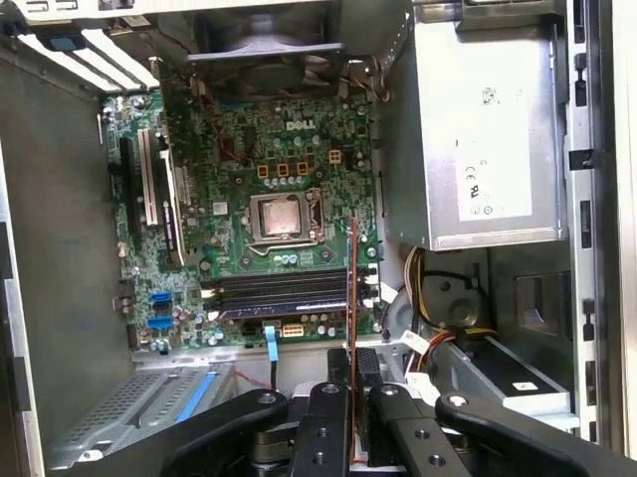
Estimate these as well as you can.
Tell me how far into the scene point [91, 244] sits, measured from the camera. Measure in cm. 33.1 centimeters
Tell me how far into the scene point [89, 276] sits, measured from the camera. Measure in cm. 32.6 centimeters
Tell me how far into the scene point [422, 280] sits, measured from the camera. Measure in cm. 37.5 centimeters
